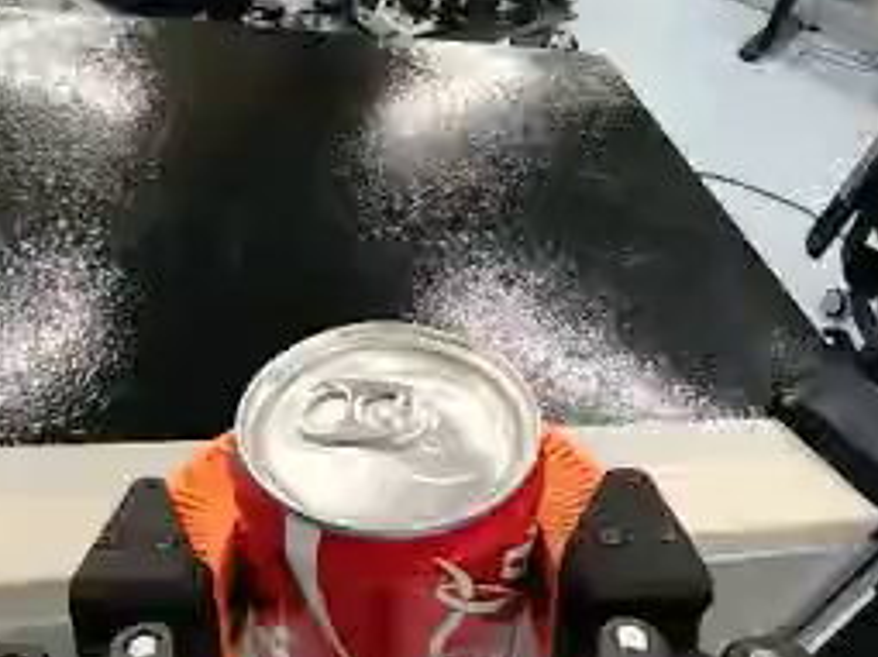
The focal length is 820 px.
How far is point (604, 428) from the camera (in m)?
0.317
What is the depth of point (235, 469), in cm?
14.4
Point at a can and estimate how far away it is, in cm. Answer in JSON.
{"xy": [383, 438], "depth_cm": 14.5}
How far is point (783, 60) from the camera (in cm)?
291.7
